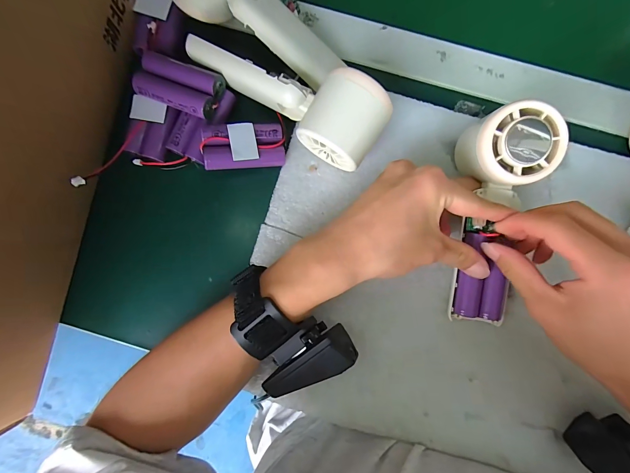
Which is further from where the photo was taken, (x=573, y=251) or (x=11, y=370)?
(x=11, y=370)

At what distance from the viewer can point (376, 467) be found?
21.8 cm

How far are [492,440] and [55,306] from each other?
376 millimetres

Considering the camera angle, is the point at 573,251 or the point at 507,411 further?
the point at 507,411

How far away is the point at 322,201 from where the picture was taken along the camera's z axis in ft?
0.85

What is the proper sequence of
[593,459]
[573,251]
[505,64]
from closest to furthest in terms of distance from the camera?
[573,251] < [593,459] < [505,64]

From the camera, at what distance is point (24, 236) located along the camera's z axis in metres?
0.22

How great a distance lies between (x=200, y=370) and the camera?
0.681 ft

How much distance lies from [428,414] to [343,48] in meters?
0.32

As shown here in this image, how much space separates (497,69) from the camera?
27.2cm

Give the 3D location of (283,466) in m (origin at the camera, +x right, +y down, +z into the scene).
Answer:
(-0.023, 0.168, 0.222)

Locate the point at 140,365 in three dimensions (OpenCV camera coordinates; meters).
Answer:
(-0.130, 0.095, 0.226)

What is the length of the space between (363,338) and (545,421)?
6.22 inches

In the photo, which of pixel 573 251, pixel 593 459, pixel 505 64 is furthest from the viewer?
pixel 505 64

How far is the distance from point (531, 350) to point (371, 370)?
5.25 inches

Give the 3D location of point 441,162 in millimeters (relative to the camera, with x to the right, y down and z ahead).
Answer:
(109, -64, 262)

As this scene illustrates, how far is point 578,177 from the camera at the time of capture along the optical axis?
0.25m

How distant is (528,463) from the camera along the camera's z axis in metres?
0.24

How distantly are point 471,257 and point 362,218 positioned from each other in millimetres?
90

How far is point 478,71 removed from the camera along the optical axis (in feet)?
0.90

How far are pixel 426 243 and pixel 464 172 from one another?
0.315 feet

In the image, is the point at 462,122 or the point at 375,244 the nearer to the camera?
the point at 375,244

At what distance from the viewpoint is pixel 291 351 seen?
0.714 ft
